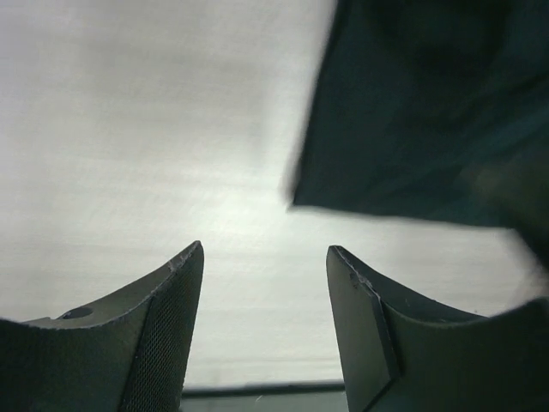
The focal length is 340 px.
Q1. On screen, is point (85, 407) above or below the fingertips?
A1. Below

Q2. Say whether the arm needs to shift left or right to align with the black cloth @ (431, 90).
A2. Right

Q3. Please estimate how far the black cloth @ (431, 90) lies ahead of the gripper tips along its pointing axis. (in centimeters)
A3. ~15.5 cm

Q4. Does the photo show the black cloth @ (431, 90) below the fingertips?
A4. No

